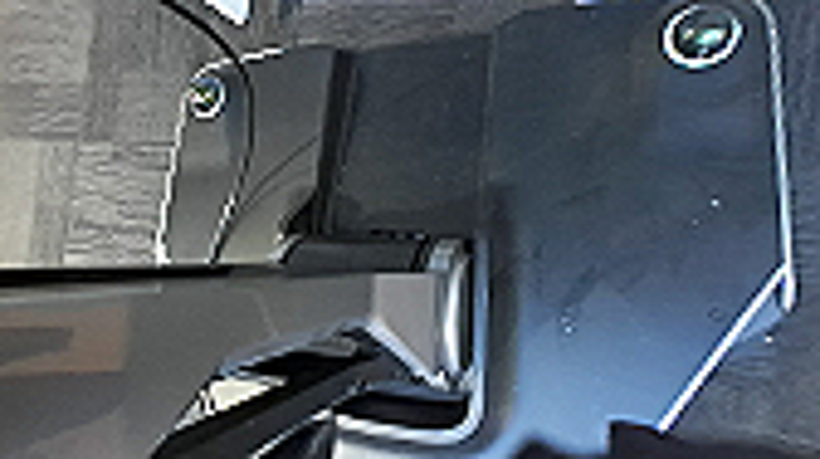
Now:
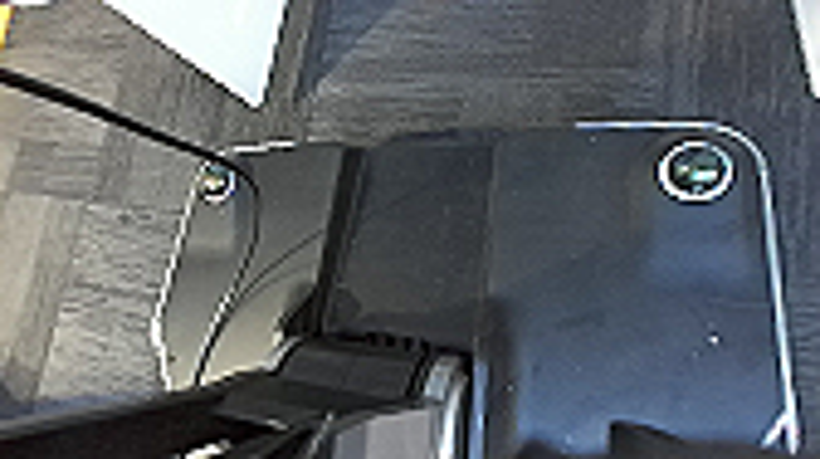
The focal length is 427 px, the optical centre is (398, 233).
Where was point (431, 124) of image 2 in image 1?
[424, 31]
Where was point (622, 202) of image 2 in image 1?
[624, 76]
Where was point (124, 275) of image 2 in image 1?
[123, 212]
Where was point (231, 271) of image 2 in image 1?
[231, 180]
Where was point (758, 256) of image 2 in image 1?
[763, 115]
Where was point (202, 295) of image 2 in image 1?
[203, 212]
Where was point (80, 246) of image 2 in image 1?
[77, 187]
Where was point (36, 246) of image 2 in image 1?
[33, 192]
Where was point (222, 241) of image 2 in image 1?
[216, 157]
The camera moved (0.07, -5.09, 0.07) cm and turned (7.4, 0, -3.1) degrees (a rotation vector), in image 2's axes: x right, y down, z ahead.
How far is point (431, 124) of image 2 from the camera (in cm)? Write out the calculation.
Match in image 1: (424, 31)
Lens distortion: small
Corrected for the turn = (424, 31) rotated by (-7.4, 0, 3.1) degrees = (432, 96)
Shift in y = 96 - 124 = -28 px
Pixels from centre = 96 - 233 = -137 px
Depth = (focal length × move down - pixels from centre × move ahead) / shift = (427 × (-5.09) - (-137) × 0.07) / (-28) = (-2173.43 - (-9.59)) / (-28) = -2163.84 / (-28) = 77.3 cm
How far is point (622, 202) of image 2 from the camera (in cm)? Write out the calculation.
Match in image 1: (624, 76)
Lens distortion: small
Corrected for the turn = (624, 76) rotated by (-7.4, 0, 3.1) degrees = (622, 148)
Shift in y = 148 - 202 = -54 px
Pixels from centre = 148 - 233 = -85 px
Depth = (focal length × move down - pixels from centre × move ahead) / shift = (427 × (-5.09) - (-85) × 0.07) / (-54) = (-2173.43 - (-5.95)) / (-54) = -2167.48 / (-54) = 40.1 cm
